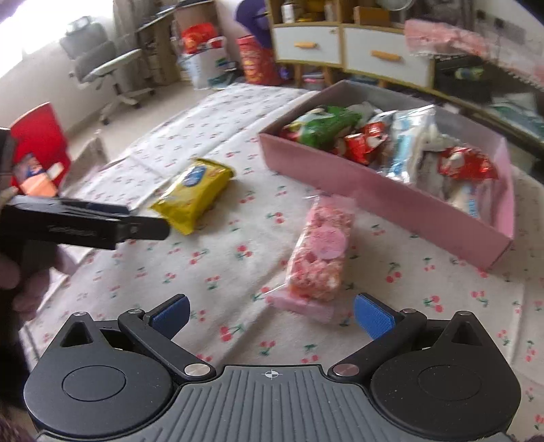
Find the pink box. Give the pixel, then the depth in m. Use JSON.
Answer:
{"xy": [374, 194], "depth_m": 0.200}

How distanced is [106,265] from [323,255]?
8.55 inches

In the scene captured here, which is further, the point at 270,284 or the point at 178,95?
the point at 178,95

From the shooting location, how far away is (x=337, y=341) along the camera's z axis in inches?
6.09

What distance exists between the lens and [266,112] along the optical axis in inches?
14.78

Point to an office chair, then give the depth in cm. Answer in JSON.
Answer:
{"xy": [102, 68], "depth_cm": 131.0}

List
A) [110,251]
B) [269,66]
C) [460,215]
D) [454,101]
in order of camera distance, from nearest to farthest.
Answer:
[460,215]
[110,251]
[454,101]
[269,66]

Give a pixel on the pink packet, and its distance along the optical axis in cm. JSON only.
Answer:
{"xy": [320, 252], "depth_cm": 16.5}

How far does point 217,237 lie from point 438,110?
318 millimetres

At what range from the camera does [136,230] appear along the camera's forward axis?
166 mm

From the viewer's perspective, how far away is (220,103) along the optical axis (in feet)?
1.43

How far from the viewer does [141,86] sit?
78.33 inches

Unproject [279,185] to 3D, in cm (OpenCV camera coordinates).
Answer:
(0.7, -5.0, 25.5)

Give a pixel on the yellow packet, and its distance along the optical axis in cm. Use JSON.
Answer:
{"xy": [196, 190], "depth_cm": 23.8}

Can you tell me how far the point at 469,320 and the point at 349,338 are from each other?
96 mm

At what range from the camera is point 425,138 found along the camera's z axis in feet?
0.66

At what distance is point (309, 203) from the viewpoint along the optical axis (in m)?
0.23

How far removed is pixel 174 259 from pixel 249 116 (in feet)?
0.88

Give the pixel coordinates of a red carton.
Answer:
[37, 150]

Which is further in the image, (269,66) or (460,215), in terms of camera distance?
(269,66)

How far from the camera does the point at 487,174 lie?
0.17m

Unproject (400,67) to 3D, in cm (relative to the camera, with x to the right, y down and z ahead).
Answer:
(49.0, -64.1, 73.0)
